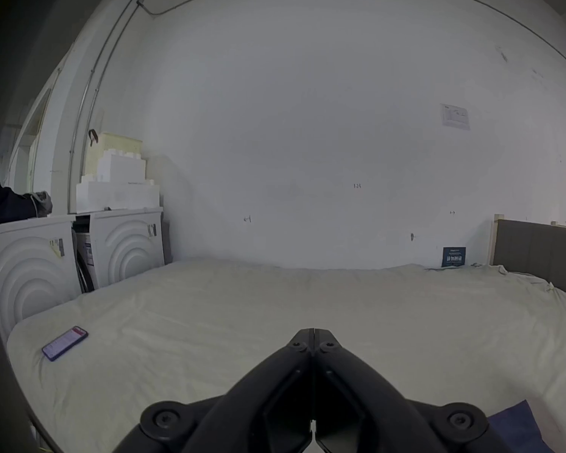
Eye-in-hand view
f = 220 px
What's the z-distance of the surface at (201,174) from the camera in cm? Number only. 136.0
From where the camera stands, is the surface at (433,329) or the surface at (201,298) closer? surface at (433,329)
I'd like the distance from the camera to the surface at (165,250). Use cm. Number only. 148.6
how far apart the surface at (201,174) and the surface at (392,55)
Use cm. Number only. 150.9
